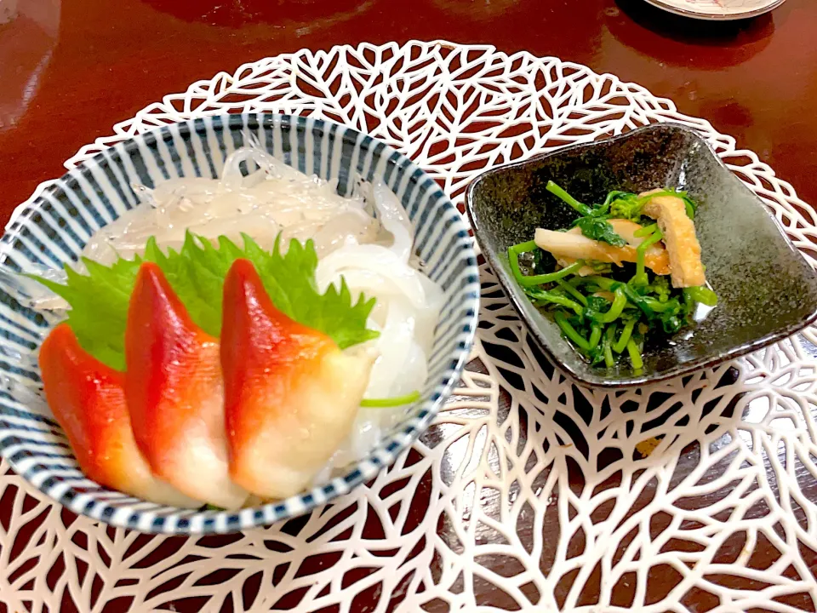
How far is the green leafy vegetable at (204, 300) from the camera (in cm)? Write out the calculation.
Edge pixels: (71, 328), (374, 300)
Actual size ≈ 8.9 cm
Apparent size = √((374 - 71)² + (328 - 300)²) = 304 px
Focal length ≈ 760 px
Depth = focal length × actual size / apparent size = 760 × 8.9 / 304 = 22.2 cm
